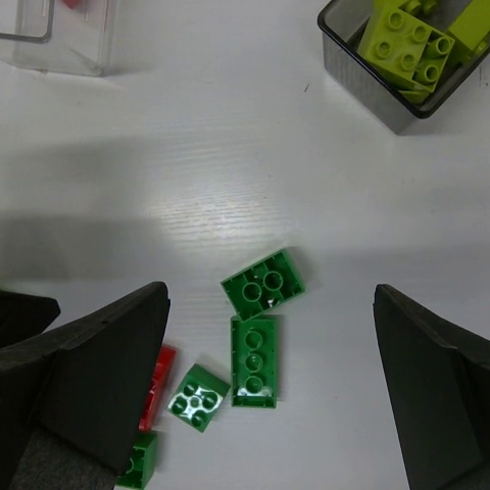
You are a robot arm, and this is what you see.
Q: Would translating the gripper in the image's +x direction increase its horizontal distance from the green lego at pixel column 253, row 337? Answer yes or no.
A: yes
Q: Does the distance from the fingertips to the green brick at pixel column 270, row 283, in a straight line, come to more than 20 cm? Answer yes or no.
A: no
